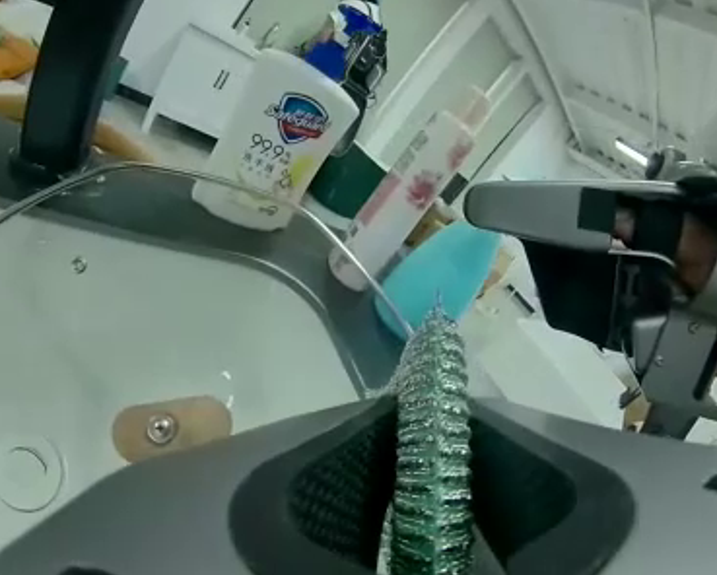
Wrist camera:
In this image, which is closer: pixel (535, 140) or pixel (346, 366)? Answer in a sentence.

In this photo, of pixel (535, 140) and pixel (346, 366), the one closer to the camera is pixel (346, 366).

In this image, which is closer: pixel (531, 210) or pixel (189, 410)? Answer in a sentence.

In this photo, of pixel (531, 210) and pixel (189, 410), the one closer to the camera is pixel (531, 210).

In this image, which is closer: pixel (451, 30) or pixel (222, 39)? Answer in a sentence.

In this photo, of pixel (451, 30) and pixel (222, 39), the one closer to the camera is pixel (222, 39).

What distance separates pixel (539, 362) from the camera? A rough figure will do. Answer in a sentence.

The range from the camera to pixel (539, 362) is 1.2 m.

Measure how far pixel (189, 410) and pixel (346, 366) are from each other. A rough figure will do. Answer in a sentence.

The estimated distance from pixel (346, 366) to pixel (189, 410) is 0.1 m.

